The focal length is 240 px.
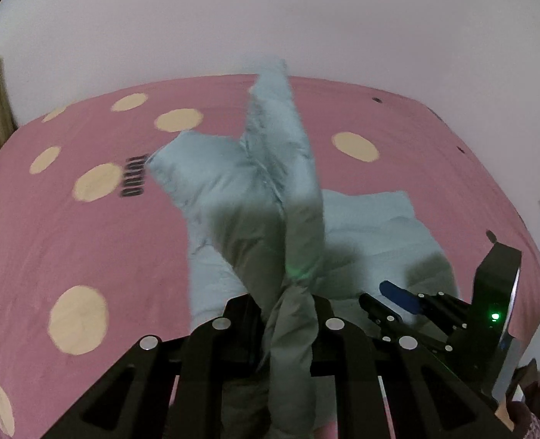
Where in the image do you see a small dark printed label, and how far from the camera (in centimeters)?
(133,176), 35.9 centimeters

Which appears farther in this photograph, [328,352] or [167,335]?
[167,335]

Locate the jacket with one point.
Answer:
[276, 203]

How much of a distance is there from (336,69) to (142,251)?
0.815 metres

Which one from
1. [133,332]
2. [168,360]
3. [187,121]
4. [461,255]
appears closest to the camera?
[168,360]

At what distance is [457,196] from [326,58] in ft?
1.984

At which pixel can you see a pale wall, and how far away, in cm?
[279, 22], 54.7 cm

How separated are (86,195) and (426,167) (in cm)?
70.5

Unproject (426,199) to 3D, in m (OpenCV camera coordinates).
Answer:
(0.305, -0.040, 0.390)

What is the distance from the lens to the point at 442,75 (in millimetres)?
705

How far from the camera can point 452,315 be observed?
15.4 centimetres

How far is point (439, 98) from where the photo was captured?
789 millimetres

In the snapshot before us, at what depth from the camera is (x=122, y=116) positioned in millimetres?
472

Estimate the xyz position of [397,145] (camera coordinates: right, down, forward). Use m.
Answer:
(0.313, -0.183, 0.505)

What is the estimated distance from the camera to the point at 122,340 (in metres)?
0.195

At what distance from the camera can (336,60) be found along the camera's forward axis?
26.28 inches

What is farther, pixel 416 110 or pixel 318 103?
pixel 416 110

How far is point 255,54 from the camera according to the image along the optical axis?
626 millimetres

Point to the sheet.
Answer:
[68, 241]

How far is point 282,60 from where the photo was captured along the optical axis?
25.75 inches

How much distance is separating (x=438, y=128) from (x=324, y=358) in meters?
0.953
